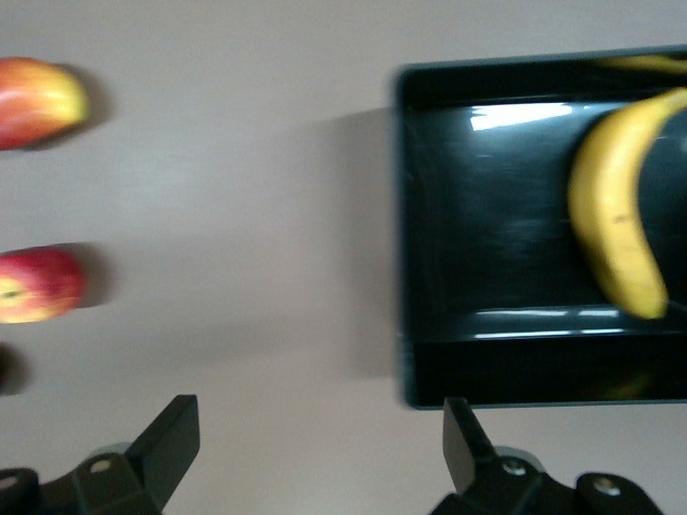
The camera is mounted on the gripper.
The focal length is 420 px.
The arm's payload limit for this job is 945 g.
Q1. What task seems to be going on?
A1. The robot seems to be moving fruit into or out of a black tray.

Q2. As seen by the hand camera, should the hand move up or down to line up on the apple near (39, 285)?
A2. up

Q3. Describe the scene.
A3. A black gripper with two open fingers is above a pale grey surface. On the right is a shiny black tray with a banana in it, and on the left are two red and yellow fruits, partly cut off by the photo's edge.

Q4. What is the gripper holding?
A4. Nothing; it's empty.

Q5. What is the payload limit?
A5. The payload limit is 945 g.

